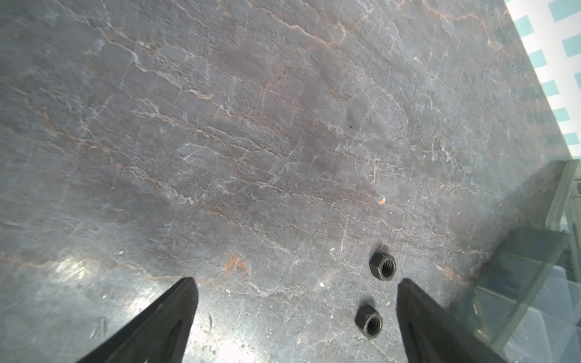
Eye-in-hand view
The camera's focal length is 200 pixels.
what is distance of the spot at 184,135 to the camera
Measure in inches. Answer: 5.1 in
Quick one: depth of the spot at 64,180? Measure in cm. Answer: 10.8 cm
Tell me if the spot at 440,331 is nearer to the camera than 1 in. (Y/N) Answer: N
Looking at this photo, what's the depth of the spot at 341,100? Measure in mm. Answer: 176 mm
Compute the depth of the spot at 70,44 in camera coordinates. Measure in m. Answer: 0.109 m
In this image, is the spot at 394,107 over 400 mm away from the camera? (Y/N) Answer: N
